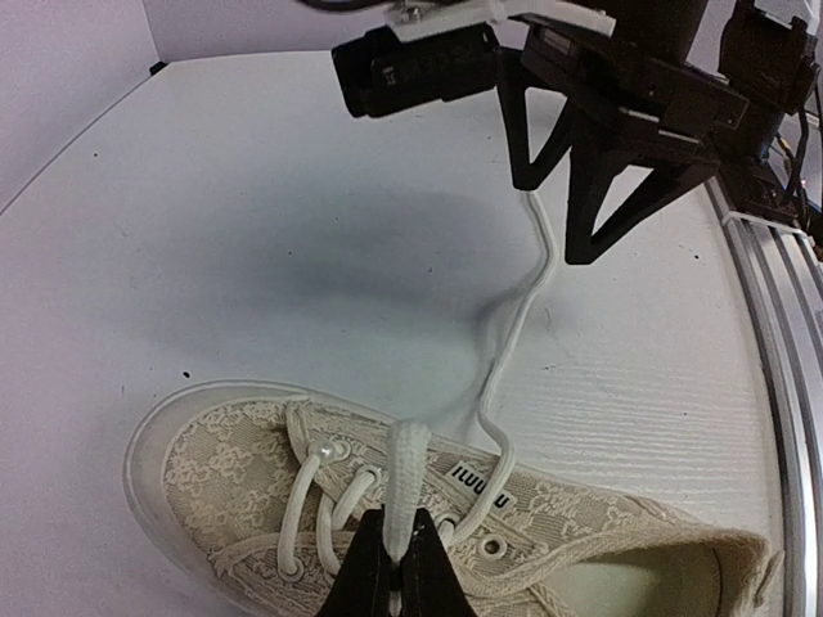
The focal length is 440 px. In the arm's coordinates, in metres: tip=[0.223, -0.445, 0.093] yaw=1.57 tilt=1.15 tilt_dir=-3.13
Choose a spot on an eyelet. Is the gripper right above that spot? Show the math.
Eyelet: at (493, 546)
Going straight down, the gripper lands at: (409, 562)
Gap right in the picture: about 0.027 m
Gap up in the picture: about -0.003 m
Picture right, in the arm's axes = (cos(yaw), sin(yaw)) = (cos(1.57), sin(1.57)) = (0.001, 1.000)
Picture up, in the arm's axes = (-sin(yaw), cos(yaw)) = (-1.000, 0.001)
Move = gap right * picture right + gap up * picture up = 0.027 * (0.001, 1.000) + (-0.003) * (-1.000, 0.001) = (0.003, 0.027) m
Goal = tip + move = (0.223, -0.445) + (0.003, 0.027) = (0.226, -0.418) m
Length of the move = sqrt(0.003^2 + 0.027^2) = 0.027 m
Lined up (within 0.02 m)? 0.027 >= 0.02, so no
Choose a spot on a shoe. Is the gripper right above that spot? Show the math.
Shoe: at (229, 459)
Going straight down, the gripper lands at: (409, 562)
Gap right in the picture: about -0.067 m
Gap up in the picture: about 0.031 m
Picture right, in the arm's axes = (cos(yaw), sin(yaw)) = (cos(1.57), sin(1.57)) = (0.001, 1.000)
Picture up, in the arm's axes = (-sin(yaw), cos(yaw)) = (-1.000, 0.001)
Move = gap right * picture right + gap up * picture up = -0.067 * (0.001, 1.000) + 0.031 * (-1.000, 0.001) = (-0.031, -0.067) m
Goal = tip + move = (0.223, -0.445) + (-0.031, -0.067) = (0.192, -0.512) m
Length of the move = sqrt((-0.031)^2 + (-0.067)^2) = 0.074 m
Lined up (within 0.02 m)? 0.074 >= 0.02, so no
